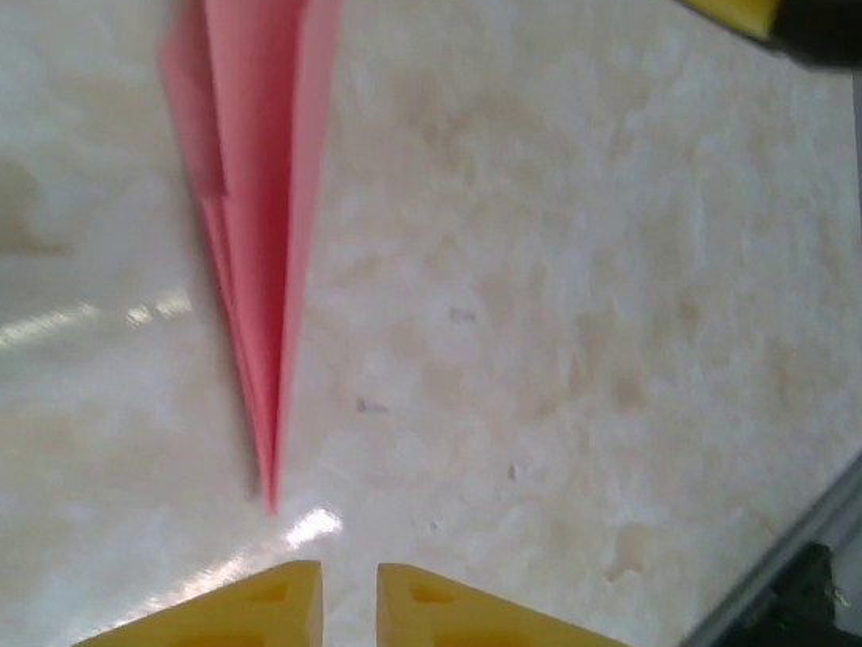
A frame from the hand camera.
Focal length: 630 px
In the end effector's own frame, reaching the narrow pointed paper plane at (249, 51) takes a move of 30mm left, 75mm up and 136mm forward.
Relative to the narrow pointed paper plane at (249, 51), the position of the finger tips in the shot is lower.
